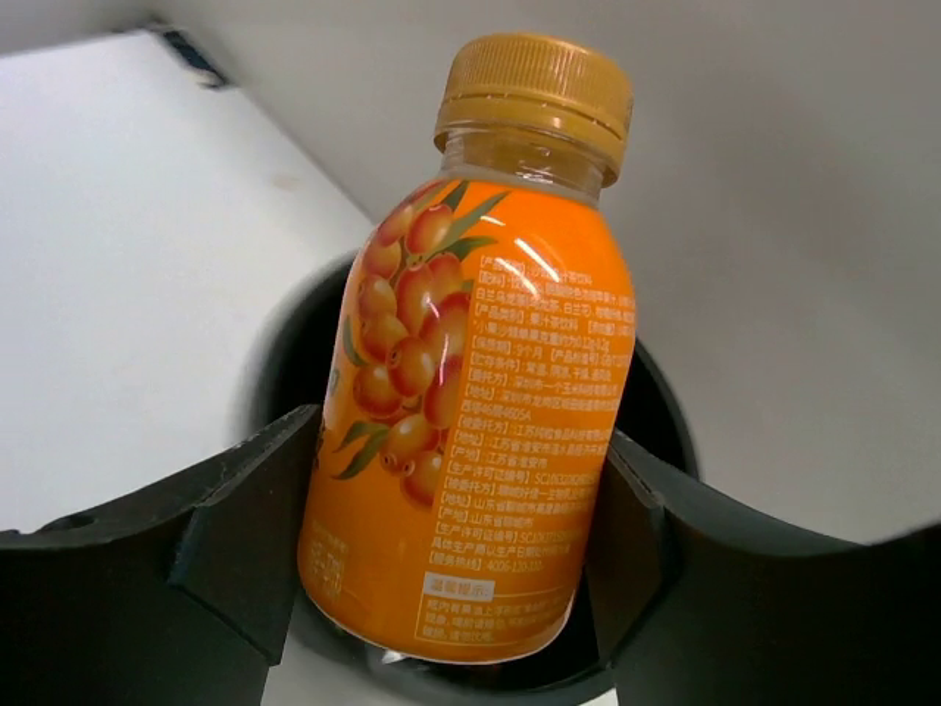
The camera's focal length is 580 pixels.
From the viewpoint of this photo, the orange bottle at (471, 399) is 10.1 cm away.
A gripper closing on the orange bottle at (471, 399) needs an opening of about 5.8 cm.
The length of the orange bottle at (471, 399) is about 11.9 cm.
